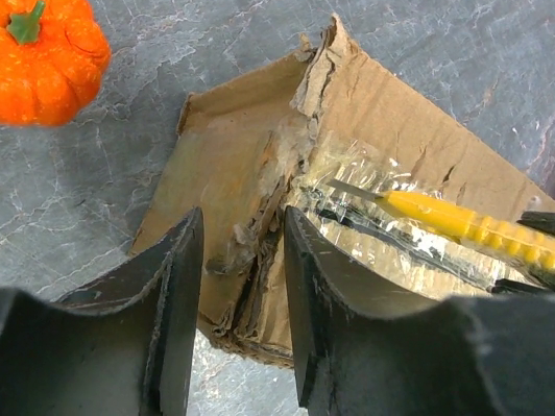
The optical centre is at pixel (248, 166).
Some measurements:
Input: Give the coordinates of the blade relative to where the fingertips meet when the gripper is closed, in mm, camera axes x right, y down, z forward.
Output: (35, -13, 2)
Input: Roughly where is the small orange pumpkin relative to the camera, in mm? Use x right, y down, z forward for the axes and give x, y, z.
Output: (-103, -55, 176)
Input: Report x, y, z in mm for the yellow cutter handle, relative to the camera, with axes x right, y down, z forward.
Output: (66, 18, 100)
